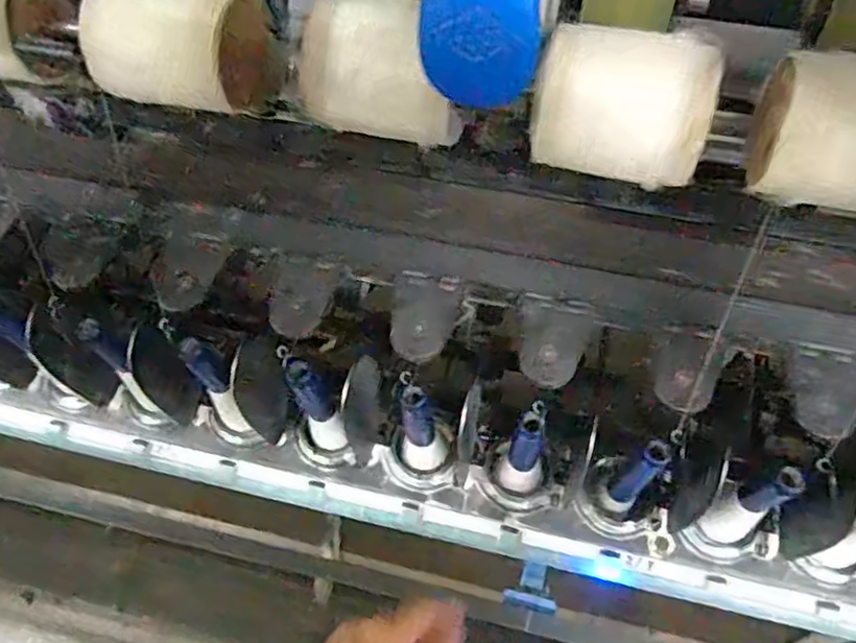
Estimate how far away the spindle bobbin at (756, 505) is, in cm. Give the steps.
Opposite edges: (699, 533), (805, 480)
Actual size ≈ 7.2 cm
Apparent size = √((805 - 699)² + (533 - 480)²) = 119 px
Focal length ≈ 690 px
Depth = focal length × actual size / apparent size = 690 × 7.2 / 119 = 41.7 cm
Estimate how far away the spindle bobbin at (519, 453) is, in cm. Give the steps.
Opposite edges: (543, 418), (502, 489)
Actual size ≈ 5.6 cm
Apparent size = √((543 - 502)² + (489 - 418)²) = 82 px
Depth = focal length × actual size / apparent size = 690 × 5.6 / 82 = 47.1 cm
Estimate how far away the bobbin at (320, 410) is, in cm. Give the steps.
Opposite edges: (295, 357), (334, 452)
Actual size ≈ 6.9 cm
Apparent size = √((334 - 295)² + (452 - 357)²) = 103 px
Depth = focal length × actual size / apparent size = 690 × 6.9 / 103 = 46.2 cm
